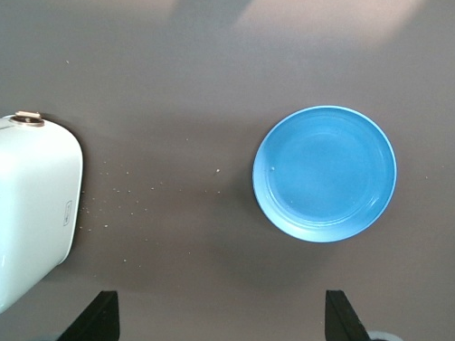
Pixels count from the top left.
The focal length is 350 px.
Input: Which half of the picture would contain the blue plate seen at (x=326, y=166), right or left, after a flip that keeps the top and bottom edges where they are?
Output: Left
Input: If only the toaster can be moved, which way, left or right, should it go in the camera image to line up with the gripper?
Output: Right
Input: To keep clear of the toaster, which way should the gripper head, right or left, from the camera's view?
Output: Right
